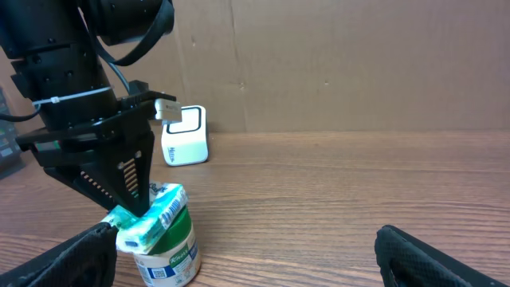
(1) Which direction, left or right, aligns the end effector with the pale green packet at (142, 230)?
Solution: Confirmed: left.
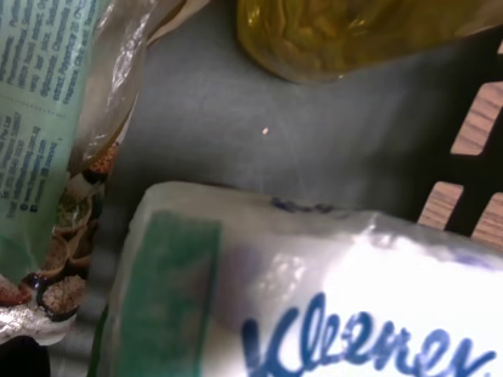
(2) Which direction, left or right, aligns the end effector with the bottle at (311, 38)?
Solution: Confirmed: right.
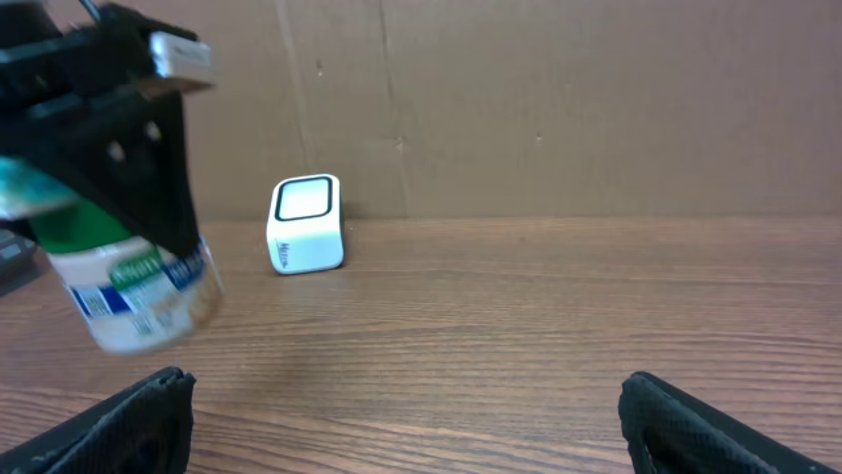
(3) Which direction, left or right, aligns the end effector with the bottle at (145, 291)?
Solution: Confirmed: left.
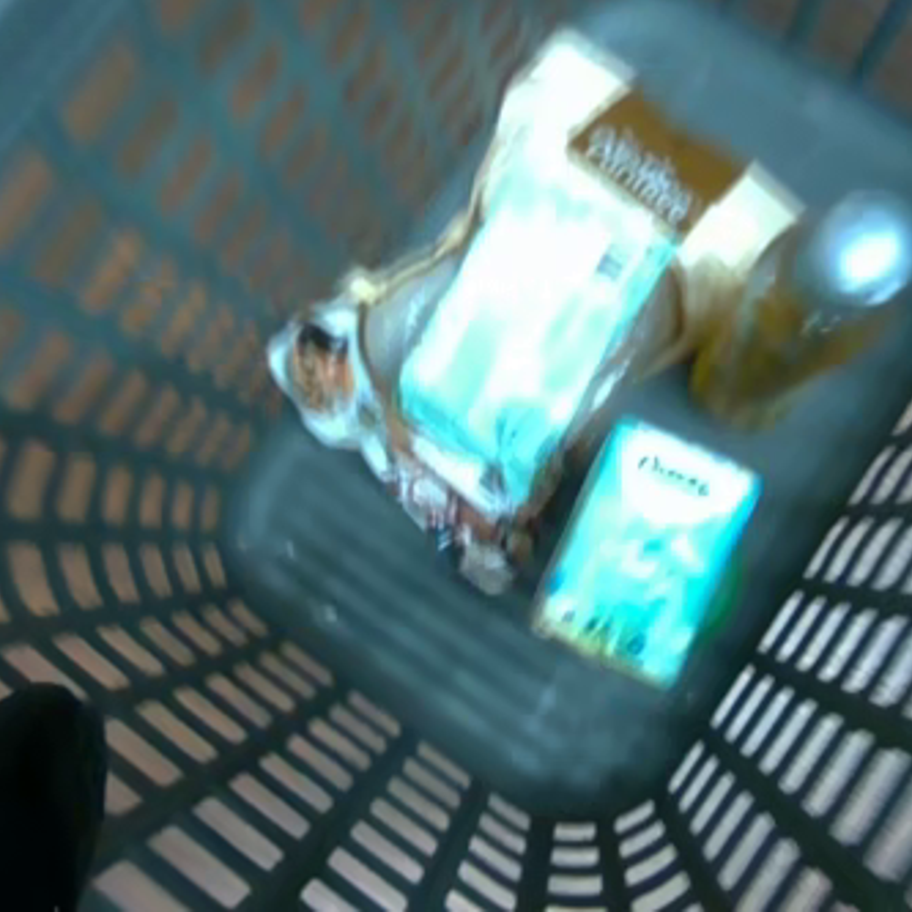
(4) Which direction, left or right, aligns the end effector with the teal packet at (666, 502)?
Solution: Confirmed: right.
